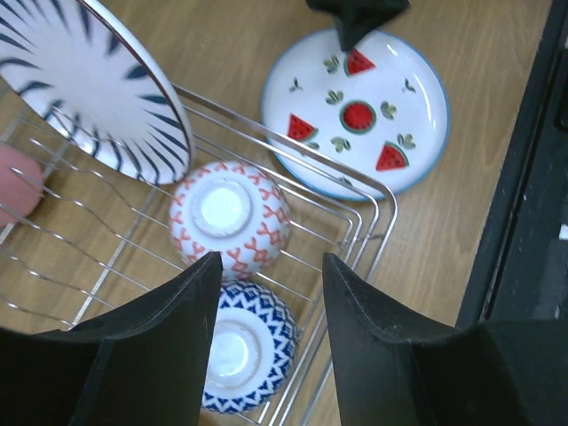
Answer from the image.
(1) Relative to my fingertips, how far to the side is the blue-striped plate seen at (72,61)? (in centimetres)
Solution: left 16
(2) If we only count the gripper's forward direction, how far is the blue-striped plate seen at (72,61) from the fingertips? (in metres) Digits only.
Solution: 0.18
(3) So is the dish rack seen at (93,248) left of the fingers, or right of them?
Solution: left
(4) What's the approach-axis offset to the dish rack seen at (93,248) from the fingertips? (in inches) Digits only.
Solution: 5
